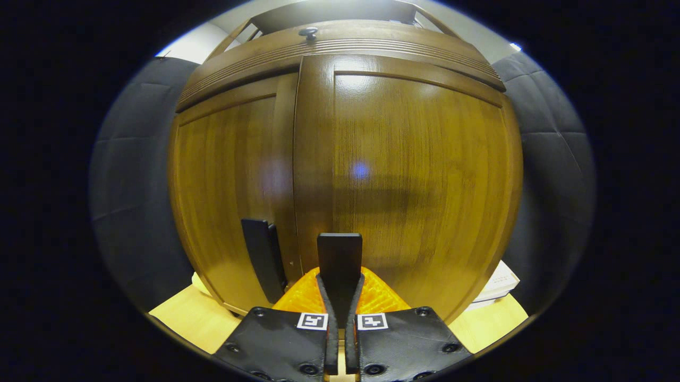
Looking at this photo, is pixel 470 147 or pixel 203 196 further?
pixel 203 196

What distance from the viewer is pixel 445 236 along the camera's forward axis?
0.170 m

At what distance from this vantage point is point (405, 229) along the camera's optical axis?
0.170 m

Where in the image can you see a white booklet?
(496,281)

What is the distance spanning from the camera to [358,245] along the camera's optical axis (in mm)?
119

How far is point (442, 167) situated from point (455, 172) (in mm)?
18

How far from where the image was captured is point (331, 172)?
0.156 metres

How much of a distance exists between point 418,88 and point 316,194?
6.74 inches

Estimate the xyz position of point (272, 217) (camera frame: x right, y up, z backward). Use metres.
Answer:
(-0.077, -0.028, -0.177)

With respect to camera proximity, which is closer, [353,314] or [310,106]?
[353,314]

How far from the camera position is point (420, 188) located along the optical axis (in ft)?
0.524

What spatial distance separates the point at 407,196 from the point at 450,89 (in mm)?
160

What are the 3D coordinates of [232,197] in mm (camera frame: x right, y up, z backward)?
(-133, -3, -178)

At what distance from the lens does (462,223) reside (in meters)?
0.167

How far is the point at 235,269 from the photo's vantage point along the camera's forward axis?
8.02 inches

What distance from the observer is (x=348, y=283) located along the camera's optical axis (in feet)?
0.367

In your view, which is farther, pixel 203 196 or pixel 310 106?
pixel 203 196

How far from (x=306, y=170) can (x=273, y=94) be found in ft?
0.368
